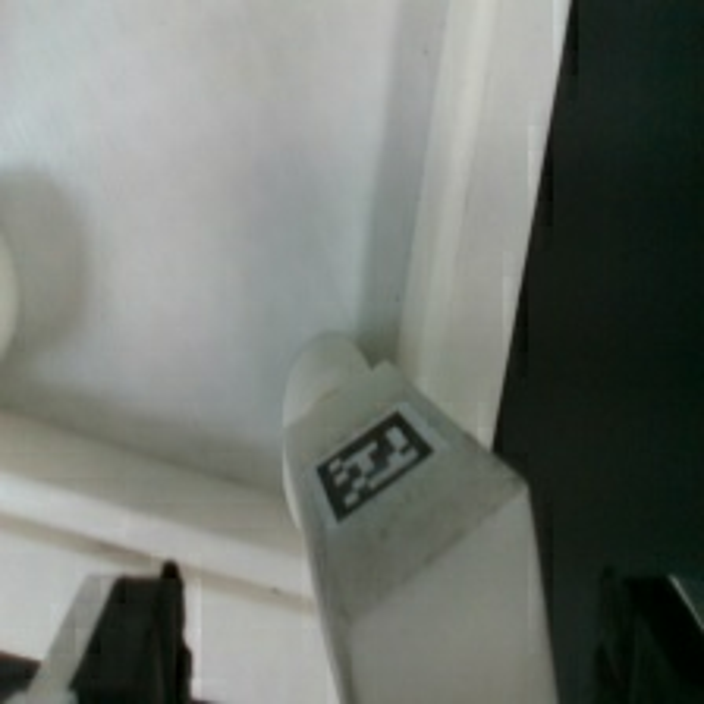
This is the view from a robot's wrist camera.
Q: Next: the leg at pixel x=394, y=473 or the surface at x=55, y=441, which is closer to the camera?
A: the leg at pixel x=394, y=473
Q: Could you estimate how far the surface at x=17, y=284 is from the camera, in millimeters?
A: around 148 millimeters
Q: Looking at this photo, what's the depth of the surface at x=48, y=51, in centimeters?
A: around 14.2 centimeters
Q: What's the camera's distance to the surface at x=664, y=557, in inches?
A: around 7.7 inches
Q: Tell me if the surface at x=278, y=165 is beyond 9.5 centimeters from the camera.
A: yes
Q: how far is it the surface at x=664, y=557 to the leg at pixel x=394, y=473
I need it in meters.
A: around 0.157 meters
